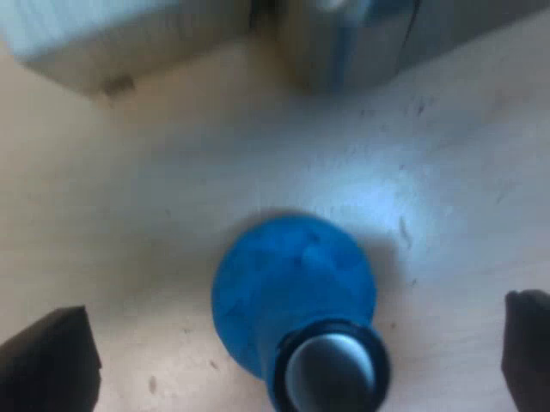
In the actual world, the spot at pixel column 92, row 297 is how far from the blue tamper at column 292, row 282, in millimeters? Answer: 67 millimeters
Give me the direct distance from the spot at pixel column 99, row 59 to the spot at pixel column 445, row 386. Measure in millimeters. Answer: 143 millimeters
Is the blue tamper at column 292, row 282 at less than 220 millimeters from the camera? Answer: Yes
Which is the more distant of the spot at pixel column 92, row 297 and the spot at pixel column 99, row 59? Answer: The spot at pixel column 92, row 297
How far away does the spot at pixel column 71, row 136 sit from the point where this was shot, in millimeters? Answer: 154 millimeters
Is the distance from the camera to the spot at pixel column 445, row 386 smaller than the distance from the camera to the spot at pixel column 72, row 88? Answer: No
